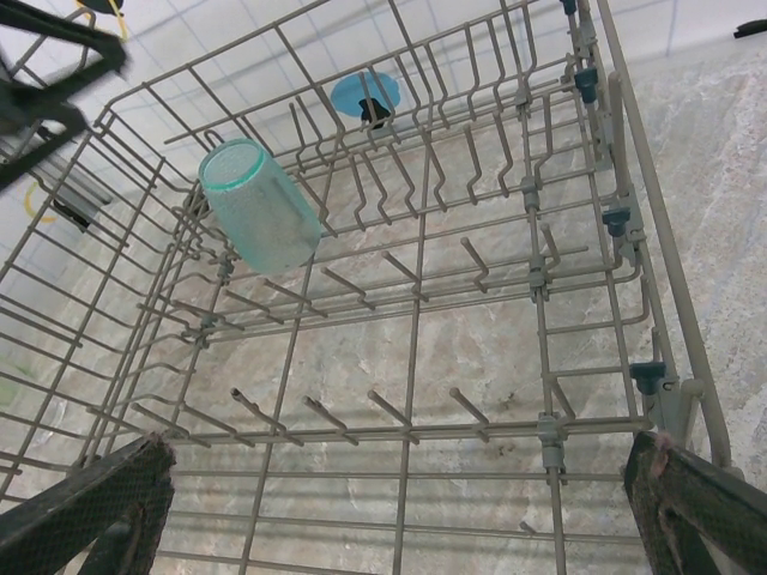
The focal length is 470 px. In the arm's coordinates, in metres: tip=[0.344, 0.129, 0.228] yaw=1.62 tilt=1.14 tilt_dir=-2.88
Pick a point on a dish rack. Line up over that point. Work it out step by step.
Dish rack: at (363, 406)
Going straight down, the gripper lands at: (559, 562)
Error right in the image ≈ -0.128 m
Error up in the image ≈ 0.113 m
Image right, in the arm's axes = (cos(yaw), sin(yaw)) = (cos(1.62), sin(1.62)) = (-0.049, 0.999)
Image up, in the arm's axes = (-sin(yaw), cos(yaw)) = (-0.999, -0.049)
Move = error right · image right + error up · image up = -0.128 · (-0.049, 0.999) + 0.113 · (-0.999, -0.049) = (-0.107, -0.133) m
Goal = tip + move = (0.344, 0.129) + (-0.107, -0.133) = (0.237, -0.004) m
Length of the move = √((-0.107)² + (-0.133)²) = 0.171 m
Lined up before moving (within 0.02 m)? 0.171 ≥ 0.02, so no
